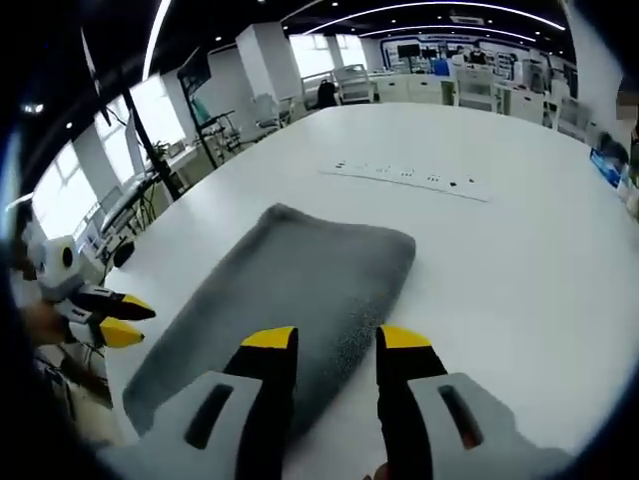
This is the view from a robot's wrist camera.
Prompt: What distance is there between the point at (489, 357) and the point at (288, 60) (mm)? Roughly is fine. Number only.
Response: 4941

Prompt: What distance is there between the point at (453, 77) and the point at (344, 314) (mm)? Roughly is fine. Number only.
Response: 2622

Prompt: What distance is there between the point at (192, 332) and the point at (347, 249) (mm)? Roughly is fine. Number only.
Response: 168

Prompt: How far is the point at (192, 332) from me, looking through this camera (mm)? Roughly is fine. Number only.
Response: 149

